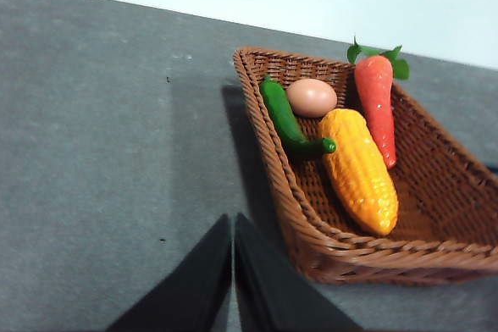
Toward the corn, the red-orange carrot must move in the image in this vertical direction: down.
To bring the red-orange carrot to the horizontal middle of the image, push it to the left.
To be in the horizontal centre of the wrist-camera image, the brown wicker basket at pixel (412, 251) would need to be nudged to the left.
Vertical direction of the corn from the brown wicker basket at pixel (412, 251) in the frame: up
The position of the peach egg-like ball at pixel (312, 97), relative to the brown wicker basket at pixel (412, 251) in the camera's left/right, up/down and forward/back directions, is 0.015 m left, 0.106 m up and 0.201 m forward.
The brown wicker basket at pixel (412, 251), as compared with the green vegetable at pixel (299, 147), is found further to the right in the image.
depth from camera, the red-orange carrot vs the brown wicker basket at pixel (412, 251): farther
